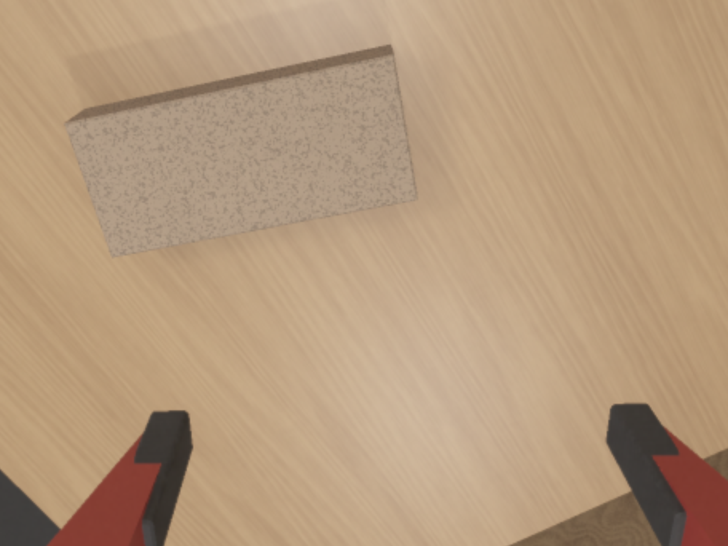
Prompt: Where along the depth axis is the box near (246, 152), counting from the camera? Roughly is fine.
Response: 0.27m

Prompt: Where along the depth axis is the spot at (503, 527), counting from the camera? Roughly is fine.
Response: 0.37m

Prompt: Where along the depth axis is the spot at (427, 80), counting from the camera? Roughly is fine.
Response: 0.29m

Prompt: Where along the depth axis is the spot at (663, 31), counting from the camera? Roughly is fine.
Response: 0.28m

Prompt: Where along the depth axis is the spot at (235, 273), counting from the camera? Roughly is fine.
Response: 0.32m

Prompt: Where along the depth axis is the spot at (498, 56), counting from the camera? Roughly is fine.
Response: 0.29m

